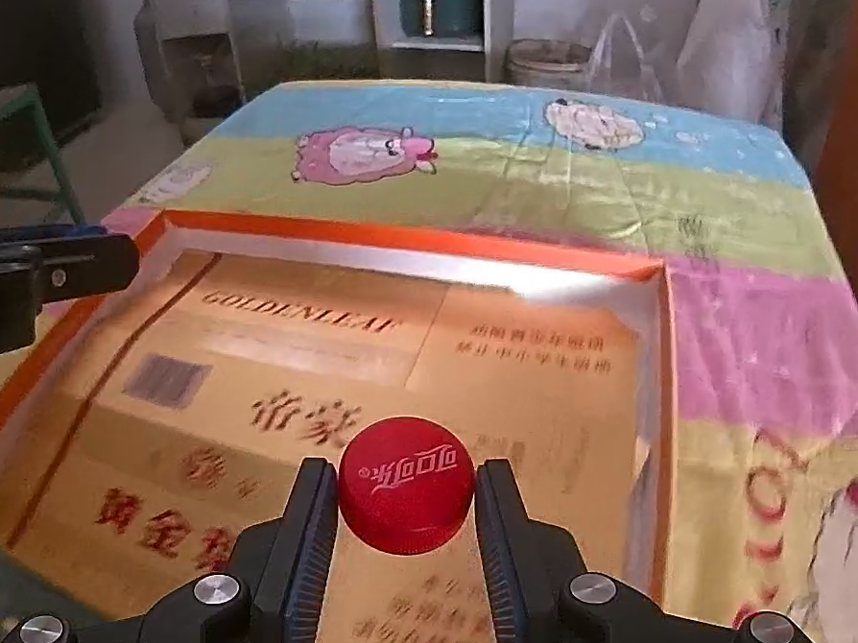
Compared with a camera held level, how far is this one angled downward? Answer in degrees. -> 42
